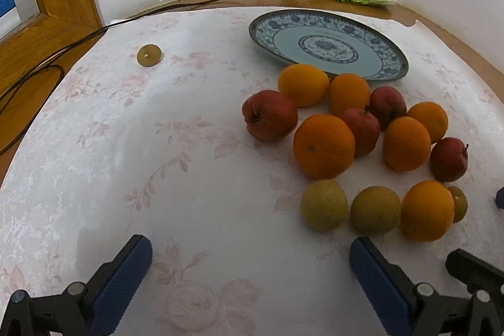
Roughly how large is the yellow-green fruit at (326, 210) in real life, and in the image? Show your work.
Physical span ≈ 2.4 cm
Endpoints: (313, 183), (335, 228)
Span in pixels = √((335 - 313)² + (228 - 183)²) = 50 px
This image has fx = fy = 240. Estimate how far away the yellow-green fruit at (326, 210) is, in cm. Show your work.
Depth = focal length × physical span / span in pixels = 240 × 2.4 / 50 = 11.5 cm
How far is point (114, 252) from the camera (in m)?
0.109
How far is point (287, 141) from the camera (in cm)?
15.3
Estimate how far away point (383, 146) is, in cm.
13.8
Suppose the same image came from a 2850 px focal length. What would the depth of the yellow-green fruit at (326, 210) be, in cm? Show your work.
Depth = focal length × physical span / span in pixels = 2850 × 2.4 / 50 = 136.8 cm
